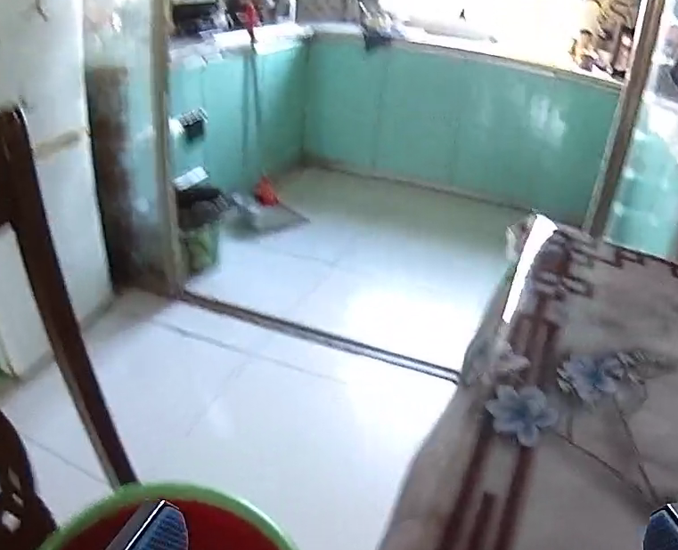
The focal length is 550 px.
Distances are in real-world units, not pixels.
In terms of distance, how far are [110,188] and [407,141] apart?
59.52 inches

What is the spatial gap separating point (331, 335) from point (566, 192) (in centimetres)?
150.4

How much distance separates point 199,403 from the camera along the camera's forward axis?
1.399 metres

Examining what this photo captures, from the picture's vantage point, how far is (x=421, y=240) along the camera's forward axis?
2249mm

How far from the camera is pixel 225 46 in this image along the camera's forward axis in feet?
6.503

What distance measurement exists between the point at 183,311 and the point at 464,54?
1698 millimetres

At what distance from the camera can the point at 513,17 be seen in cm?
259.8

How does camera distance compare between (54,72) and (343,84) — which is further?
(343,84)

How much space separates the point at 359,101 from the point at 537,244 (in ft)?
7.254

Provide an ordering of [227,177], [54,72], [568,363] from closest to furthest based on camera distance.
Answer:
[568,363] → [54,72] → [227,177]

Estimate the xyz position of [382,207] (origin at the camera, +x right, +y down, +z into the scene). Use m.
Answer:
(0.198, -0.313, 2.520)

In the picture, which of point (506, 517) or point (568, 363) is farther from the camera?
point (568, 363)

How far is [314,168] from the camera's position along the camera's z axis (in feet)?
9.576

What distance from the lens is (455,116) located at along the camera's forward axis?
2.532m

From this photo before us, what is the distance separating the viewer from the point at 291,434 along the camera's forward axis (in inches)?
51.86

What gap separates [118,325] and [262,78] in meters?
1.286

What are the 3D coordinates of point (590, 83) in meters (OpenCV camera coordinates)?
(1.105, -0.908, 2.195)

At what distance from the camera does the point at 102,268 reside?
170.0 centimetres

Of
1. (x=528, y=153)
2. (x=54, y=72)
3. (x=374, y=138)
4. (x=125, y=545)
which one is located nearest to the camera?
(x=125, y=545)

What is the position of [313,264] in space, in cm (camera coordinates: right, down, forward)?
(-9.7, -3.9, 203.9)

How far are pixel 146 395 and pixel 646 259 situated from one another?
4.133ft

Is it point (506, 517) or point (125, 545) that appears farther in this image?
point (506, 517)

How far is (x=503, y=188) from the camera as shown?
8.543ft
